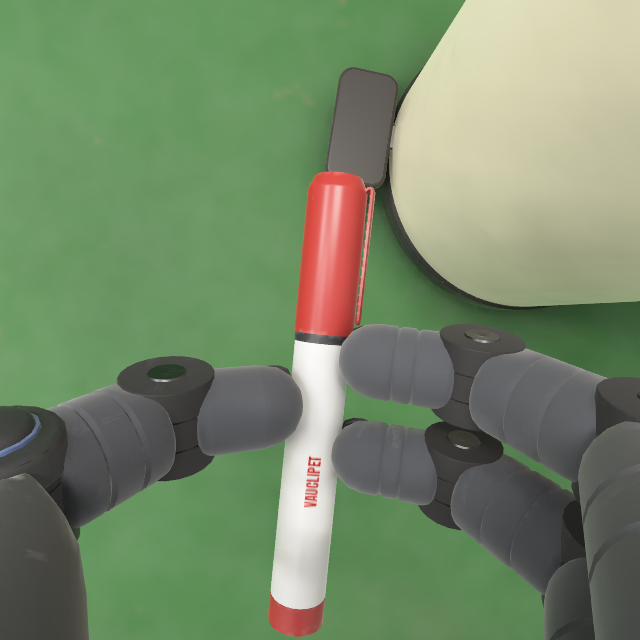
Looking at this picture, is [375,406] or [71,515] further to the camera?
[375,406]

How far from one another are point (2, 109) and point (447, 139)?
364 millimetres

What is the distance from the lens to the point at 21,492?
0.075 metres

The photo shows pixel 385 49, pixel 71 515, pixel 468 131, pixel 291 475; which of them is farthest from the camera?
pixel 385 49

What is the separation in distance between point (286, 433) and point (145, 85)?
38.8 cm

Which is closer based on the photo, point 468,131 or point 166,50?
point 468,131

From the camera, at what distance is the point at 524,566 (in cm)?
10.4

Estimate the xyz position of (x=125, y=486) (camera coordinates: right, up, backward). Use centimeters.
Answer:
(-4.2, -3.6, -10.1)

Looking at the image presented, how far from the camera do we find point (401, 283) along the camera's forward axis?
42.9 centimetres

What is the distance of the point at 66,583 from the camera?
0.066 metres

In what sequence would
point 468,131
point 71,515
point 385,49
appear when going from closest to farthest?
point 71,515, point 468,131, point 385,49

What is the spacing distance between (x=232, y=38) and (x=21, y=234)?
0.811ft

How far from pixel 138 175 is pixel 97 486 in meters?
0.363

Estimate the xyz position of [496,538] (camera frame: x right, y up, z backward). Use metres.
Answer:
(0.041, -0.051, -0.109)

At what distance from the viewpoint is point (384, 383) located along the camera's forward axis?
0.119m

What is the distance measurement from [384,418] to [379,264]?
0.141 metres

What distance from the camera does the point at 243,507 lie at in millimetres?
413

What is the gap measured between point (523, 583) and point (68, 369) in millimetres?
458

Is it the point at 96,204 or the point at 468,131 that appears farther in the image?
the point at 96,204

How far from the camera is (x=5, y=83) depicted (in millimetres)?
390

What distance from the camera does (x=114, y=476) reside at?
0.099 meters

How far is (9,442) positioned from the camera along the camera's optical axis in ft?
0.275

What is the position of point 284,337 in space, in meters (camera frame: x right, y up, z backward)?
(-0.032, -0.016, -0.417)
